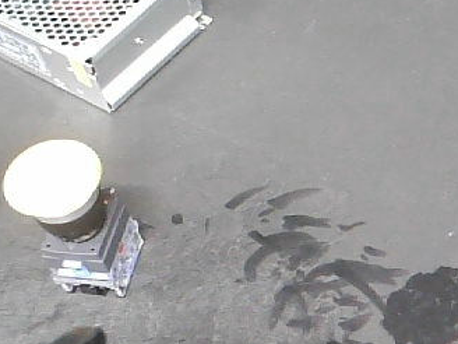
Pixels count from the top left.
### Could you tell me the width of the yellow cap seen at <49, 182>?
3.9 centimeters

